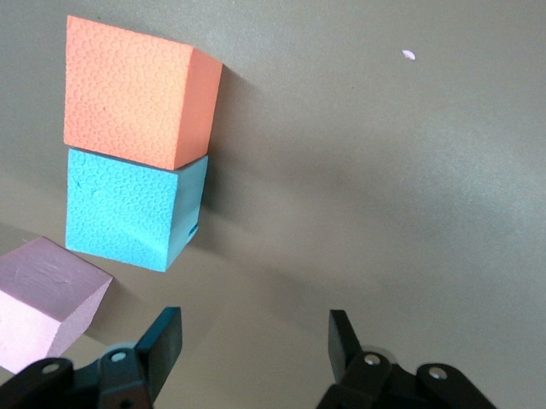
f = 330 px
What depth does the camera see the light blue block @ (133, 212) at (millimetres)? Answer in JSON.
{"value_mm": 177}
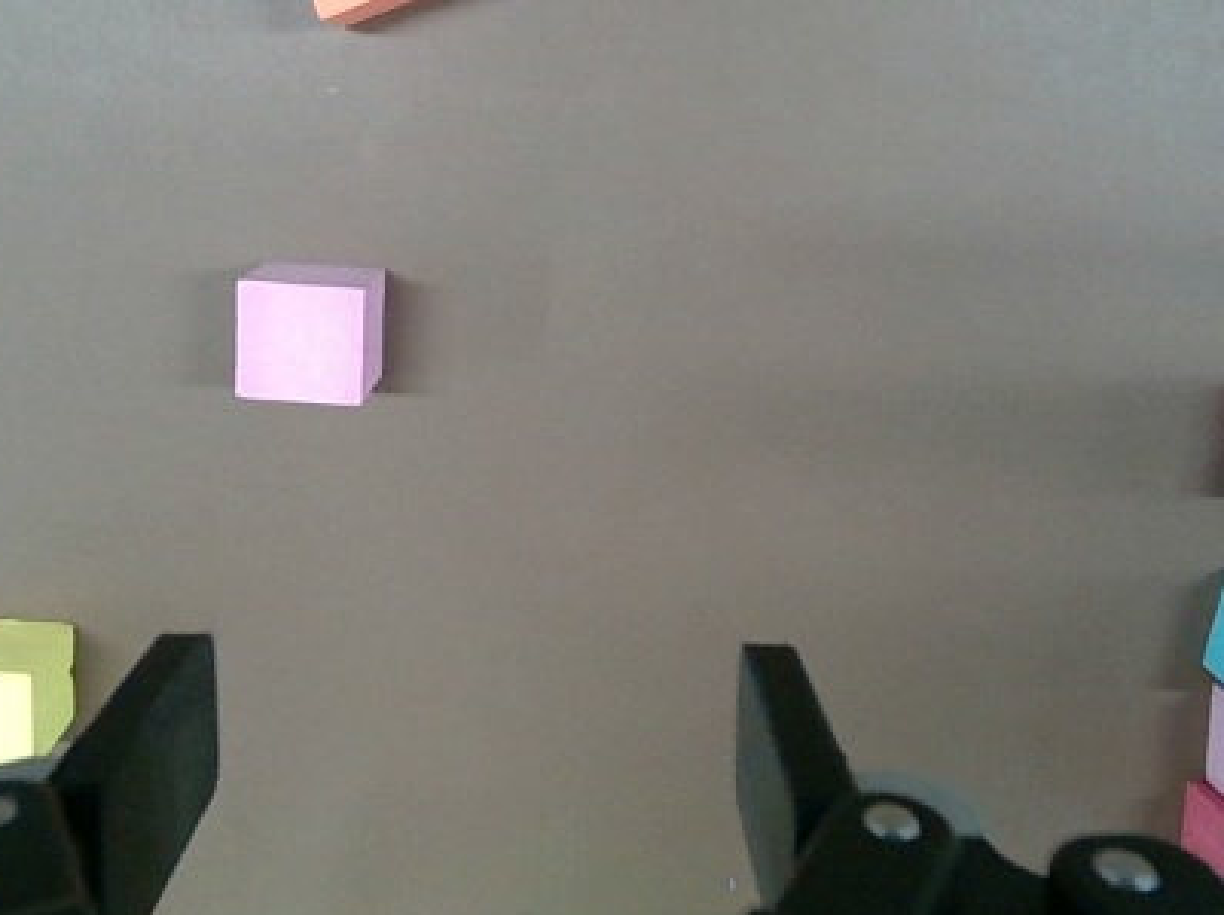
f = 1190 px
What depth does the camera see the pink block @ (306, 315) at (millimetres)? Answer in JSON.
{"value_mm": 578}
